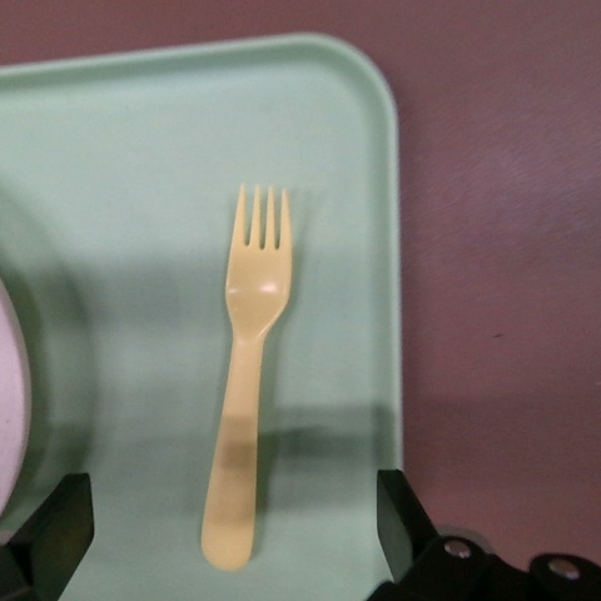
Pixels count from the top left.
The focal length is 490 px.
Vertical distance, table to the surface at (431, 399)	0.0 cm
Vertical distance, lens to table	19.2 cm
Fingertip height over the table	4.0 cm
